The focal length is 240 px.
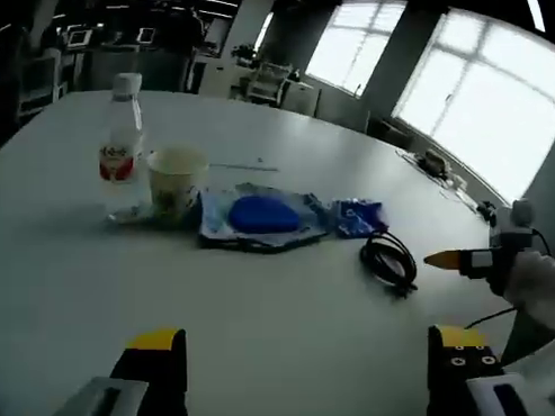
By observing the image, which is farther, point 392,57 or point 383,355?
point 392,57

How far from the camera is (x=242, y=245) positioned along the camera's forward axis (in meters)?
0.30

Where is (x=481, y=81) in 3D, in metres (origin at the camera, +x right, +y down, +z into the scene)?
(1.923, -1.335, 1.444)

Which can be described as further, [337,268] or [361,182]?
[361,182]

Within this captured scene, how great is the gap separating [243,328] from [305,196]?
265 mm

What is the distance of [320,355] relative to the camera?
8.02 inches

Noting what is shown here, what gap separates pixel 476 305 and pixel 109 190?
0.66 metres

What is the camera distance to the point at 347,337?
0.750ft

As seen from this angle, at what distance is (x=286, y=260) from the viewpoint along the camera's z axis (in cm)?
30.3

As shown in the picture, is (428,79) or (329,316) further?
(428,79)

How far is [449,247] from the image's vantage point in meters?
0.50

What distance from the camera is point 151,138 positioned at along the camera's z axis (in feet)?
1.48

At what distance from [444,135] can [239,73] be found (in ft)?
8.82

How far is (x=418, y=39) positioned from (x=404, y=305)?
3139 mm

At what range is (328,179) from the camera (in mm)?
558

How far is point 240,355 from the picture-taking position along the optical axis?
184mm

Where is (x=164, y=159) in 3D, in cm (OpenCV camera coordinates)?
(-13.8, -6.1, 26.4)

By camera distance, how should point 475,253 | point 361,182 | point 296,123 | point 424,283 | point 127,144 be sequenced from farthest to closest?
1. point 296,123
2. point 361,182
3. point 424,283
4. point 475,253
5. point 127,144

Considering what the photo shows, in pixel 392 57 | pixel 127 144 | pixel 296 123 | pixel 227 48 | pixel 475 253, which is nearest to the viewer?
pixel 127 144

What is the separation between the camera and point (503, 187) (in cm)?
136.5

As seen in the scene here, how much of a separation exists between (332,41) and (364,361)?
4506 millimetres

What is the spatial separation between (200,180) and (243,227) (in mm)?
84

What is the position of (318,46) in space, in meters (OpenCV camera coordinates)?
(0.644, -3.053, 3.689)
